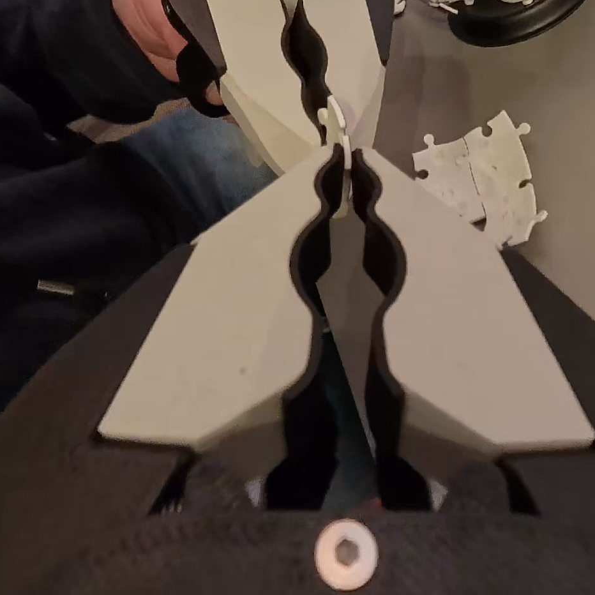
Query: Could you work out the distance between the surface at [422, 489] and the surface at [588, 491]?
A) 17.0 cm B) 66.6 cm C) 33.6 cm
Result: A)
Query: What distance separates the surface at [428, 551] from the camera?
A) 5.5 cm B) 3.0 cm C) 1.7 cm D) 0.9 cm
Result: A)
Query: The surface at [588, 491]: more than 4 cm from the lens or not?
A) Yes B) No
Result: A)
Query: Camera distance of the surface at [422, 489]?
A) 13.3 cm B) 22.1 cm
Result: B)
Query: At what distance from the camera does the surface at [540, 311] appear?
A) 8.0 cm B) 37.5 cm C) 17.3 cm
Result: A)
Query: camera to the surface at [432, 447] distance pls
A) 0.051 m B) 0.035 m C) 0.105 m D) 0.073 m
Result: D)
